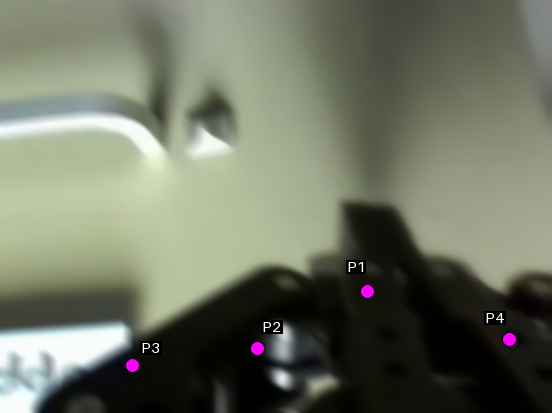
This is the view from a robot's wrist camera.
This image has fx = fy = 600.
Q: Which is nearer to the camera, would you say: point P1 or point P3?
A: point P3
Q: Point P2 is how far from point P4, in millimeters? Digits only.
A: 46
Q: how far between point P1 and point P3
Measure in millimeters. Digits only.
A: 47
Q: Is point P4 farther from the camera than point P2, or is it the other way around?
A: point P2
